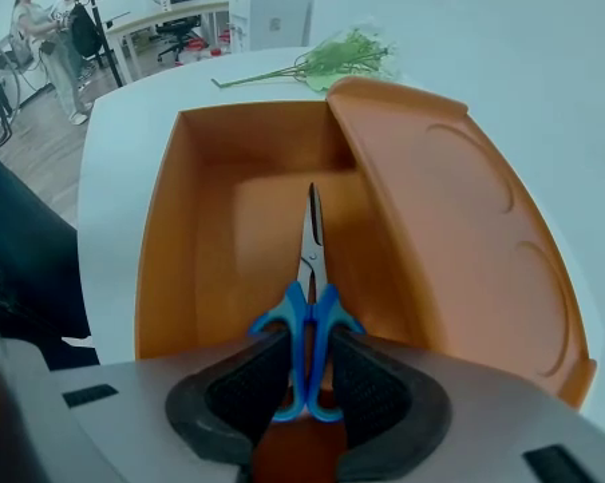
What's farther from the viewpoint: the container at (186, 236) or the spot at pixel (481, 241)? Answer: The container at (186, 236).
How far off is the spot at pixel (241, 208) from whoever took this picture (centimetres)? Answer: 14.7 cm.
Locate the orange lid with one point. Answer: (454, 236)
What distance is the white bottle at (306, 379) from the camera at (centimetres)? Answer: I don't see any white bottle in this image.
